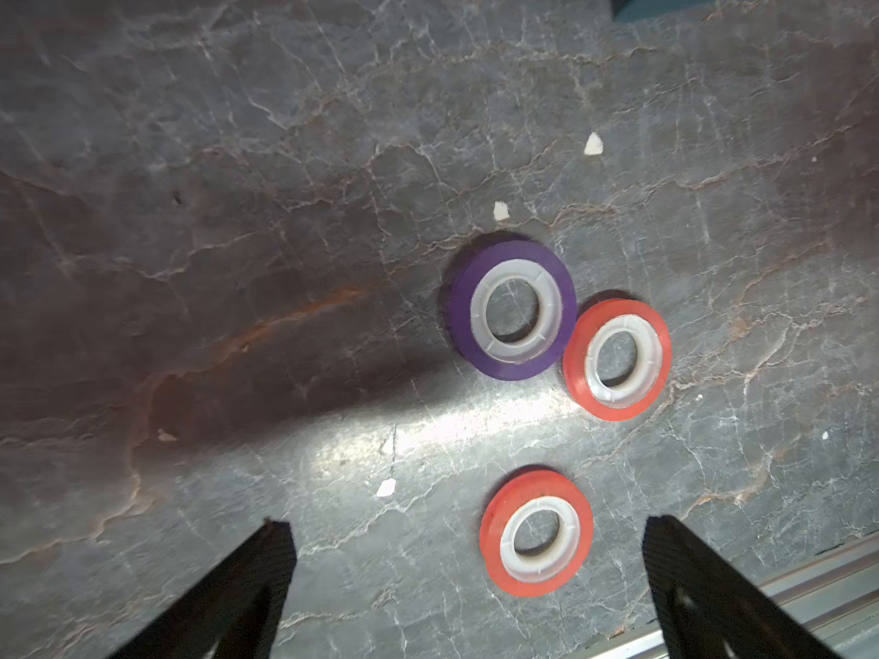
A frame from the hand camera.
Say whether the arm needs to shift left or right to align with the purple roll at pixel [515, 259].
right

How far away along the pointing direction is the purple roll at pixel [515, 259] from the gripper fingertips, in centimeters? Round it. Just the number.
8

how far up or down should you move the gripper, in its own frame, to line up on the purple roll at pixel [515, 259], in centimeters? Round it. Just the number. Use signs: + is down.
-4

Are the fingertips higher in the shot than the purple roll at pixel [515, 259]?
no

